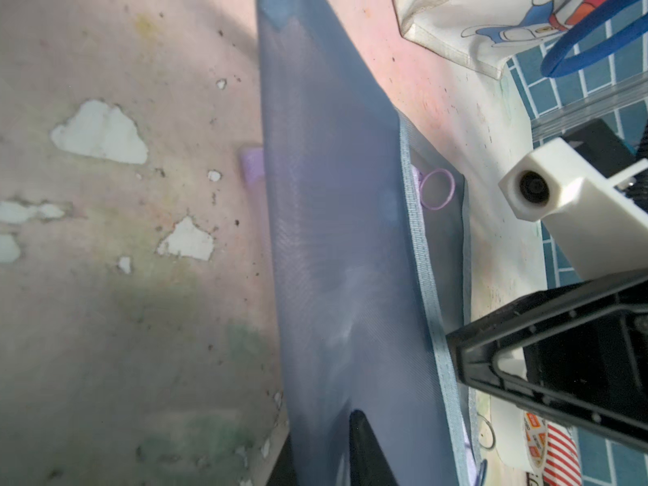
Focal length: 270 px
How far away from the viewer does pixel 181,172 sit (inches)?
Roughly 3.6 in
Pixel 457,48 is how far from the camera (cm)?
Roughly 27.2 cm
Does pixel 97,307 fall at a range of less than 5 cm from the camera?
Nope
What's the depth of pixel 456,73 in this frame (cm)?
Roughly 29.6 cm
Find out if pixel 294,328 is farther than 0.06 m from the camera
Yep
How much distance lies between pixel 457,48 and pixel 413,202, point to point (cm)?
Roughly 20.1 cm
